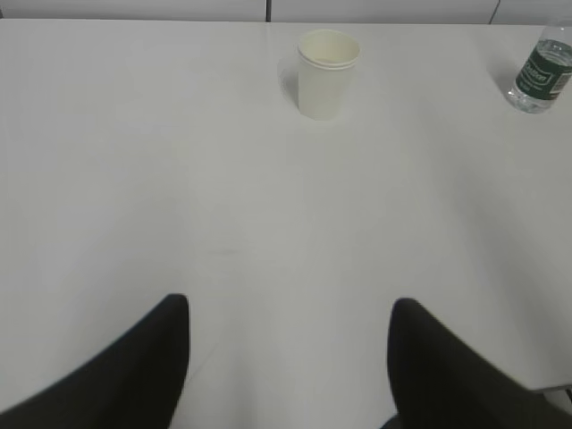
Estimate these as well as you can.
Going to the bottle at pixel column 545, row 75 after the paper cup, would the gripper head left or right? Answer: right
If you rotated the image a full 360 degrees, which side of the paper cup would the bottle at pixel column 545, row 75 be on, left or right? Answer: right
